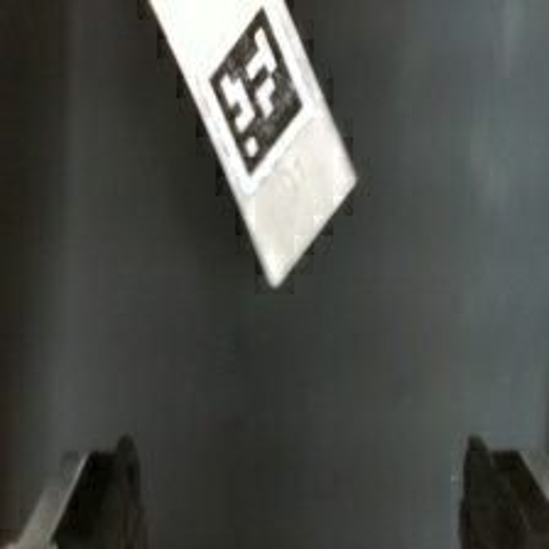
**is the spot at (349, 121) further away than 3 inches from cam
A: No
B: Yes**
B: Yes

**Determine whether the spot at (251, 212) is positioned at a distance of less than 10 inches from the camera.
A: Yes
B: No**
A: Yes

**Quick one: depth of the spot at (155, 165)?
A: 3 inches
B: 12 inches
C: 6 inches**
C: 6 inches

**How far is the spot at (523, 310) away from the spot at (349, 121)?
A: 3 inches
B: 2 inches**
A: 3 inches

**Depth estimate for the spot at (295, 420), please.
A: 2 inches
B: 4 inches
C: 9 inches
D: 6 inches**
D: 6 inches

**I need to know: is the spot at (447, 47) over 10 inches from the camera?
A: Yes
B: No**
B: No

